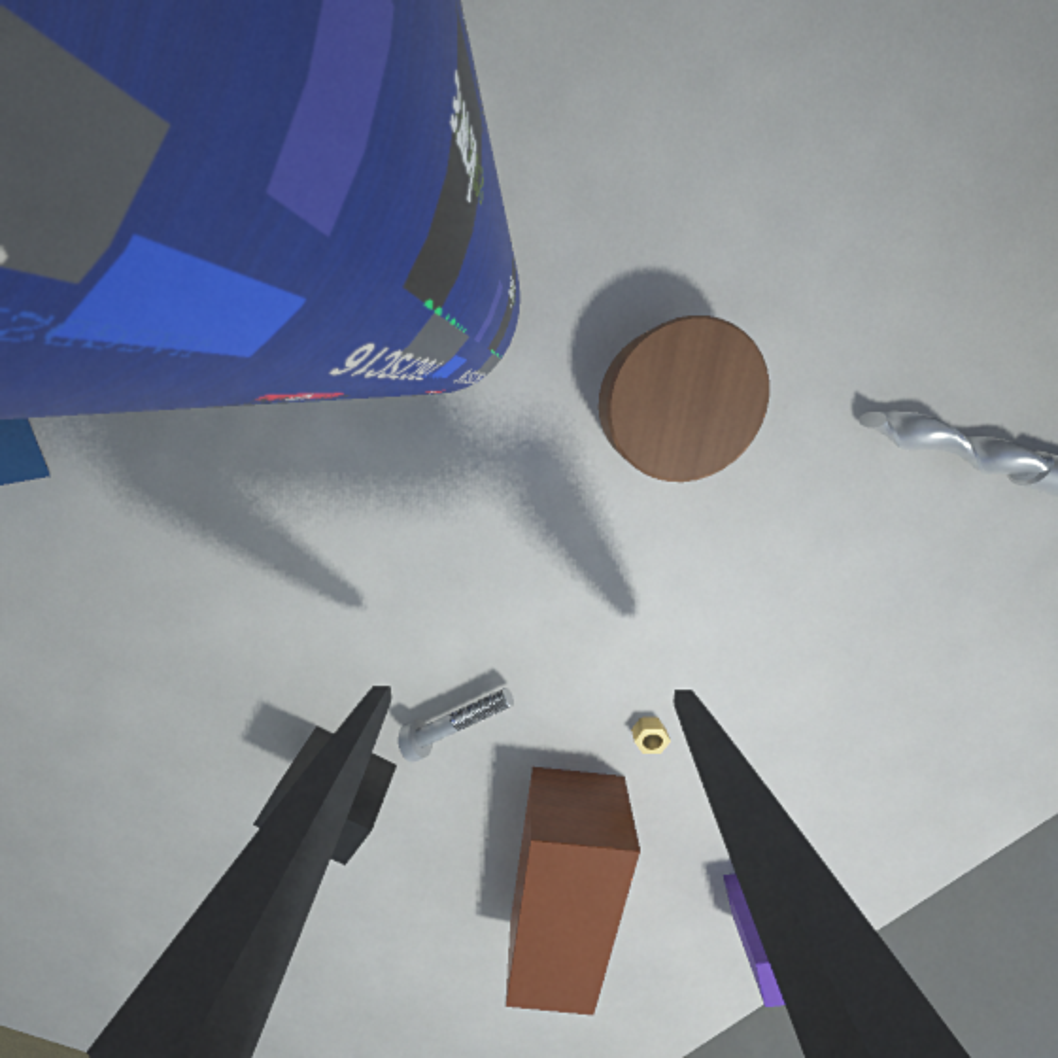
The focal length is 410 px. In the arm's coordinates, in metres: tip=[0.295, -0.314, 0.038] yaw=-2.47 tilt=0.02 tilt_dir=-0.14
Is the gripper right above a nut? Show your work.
Nut: at (650, 741)
Going straight down, the gripper lands at: (533, 641)
Offset right in the picture ≈ 0.050 m
Offset up in the picture ≈ -0.046 m
Picture right, in the arm's axes = (cos(yaw), sin(yaw)) = (cos(-2.47), sin(-2.47)) = (-0.783, -0.622)
Picture up, in the arm's axes = (-sin(yaw), cos(yaw)) = (0.622, -0.783)
Move = offset right × picture right + offset up × picture up = 0.050 × (-0.783, -0.622) + (-0.046) × (0.622, -0.783) = (-0.068, 0.005) m
New position = tip + move = (0.295, -0.314) + (-0.068, 0.005) = (0.227, -0.309) m
Distance to move = √((-0.068)² + 0.005²) = 0.068 m
Lined up (within 0.02 m)? 0.068 ≥ 0.02, so no
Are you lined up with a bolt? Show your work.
Bolt: at (424, 735)
Going straight down, the gripper lands at: (533, 641)
Offset right in the picture ≈ -0.043 m
Offset up in the picture ≈ -0.038 m
Picture right, in the arm's axes = (cos(yaw), sin(yaw)) = (cos(-2.47), sin(-2.47)) = (-0.783, -0.622)
Picture up, in the arm's axes = (-sin(yaw), cos(yaw)) = (0.622, -0.783)
Move = offset right × picture right + offset up × picture up = -0.043 × (-0.783, -0.622) + (-0.038) × (0.622, -0.783) = (0.010, 0.056) m
New position = tip + move = (0.295, -0.314) + (0.010, 0.056) = (0.305, -0.258) m
Distance to move = √(0.010² + 0.056²) = 0.057 m
Lined up (within 0.02 m)? 0.057 ≥ 0.02, so no
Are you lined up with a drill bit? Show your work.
Drill bit: at (975, 448)
Going straight down, the gripper lands at: (533, 641)
Offset right in the picture ≈ 0.132 m
Offset up in the picture ≈ 0.078 m
Picture right, in the arm's axes = (cos(yaw), sin(yaw)) = (cos(-2.47), sin(-2.47)) = (-0.783, -0.622)
Picture up, in the arm's axes = (-sin(yaw), cos(yaw)) = (0.622, -0.783)
Move = offset right × picture right + offset up × picture up = 0.132 × (-0.783, -0.622) + 0.078 × (0.622, -0.783) = (-0.055, -0.143) m
New position = tip + move = (0.295, -0.314) + (-0.055, -0.143) = (0.240, -0.457) m
Distance to move = √((-0.055)² + (-0.143)²) = 0.153 m
Lined up (within 0.02 m)? 0.153 ≥ 0.02, so no
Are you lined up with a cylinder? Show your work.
Cylinder: at (684, 397)
Going straight down, the gripper lands at: (533, 641)
Offset right in the picture ≈ 0.040 m
Offset up in the picture ≈ 0.092 m
Picture right, in the arm's axes = (cos(yaw), sin(yaw)) = (cos(-2.47), sin(-2.47)) = (-0.783, -0.622)
Picture up, in the arm's axes = (-sin(yaw), cos(yaw)) = (0.622, -0.783)
Move = offset right × picture right + offset up × picture up = 0.040 × (-0.783, -0.622) + 0.092 × (0.622, -0.783) = (0.026, -0.097) m
New position = tip + move = (0.295, -0.314) + (0.026, -0.097) = (0.321, -0.411) m
Distance to move = √(0.026² + (-0.097)²) = 0.100 m
Lined up (within 0.02 m)? 0.100 ≥ 0.02, so no
